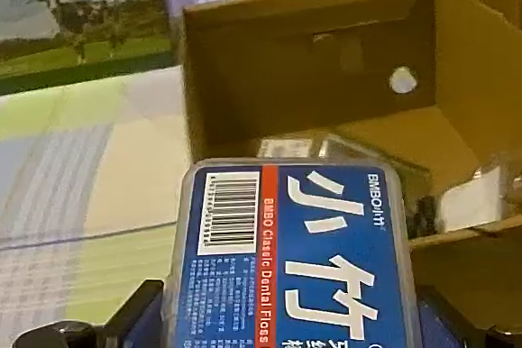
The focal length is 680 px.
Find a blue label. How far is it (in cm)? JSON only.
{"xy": [288, 345], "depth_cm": 11.6}
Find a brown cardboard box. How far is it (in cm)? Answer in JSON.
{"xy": [297, 60], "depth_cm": 54.6}
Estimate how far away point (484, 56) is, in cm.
46.3
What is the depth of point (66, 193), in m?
0.54
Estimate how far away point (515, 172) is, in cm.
40.2
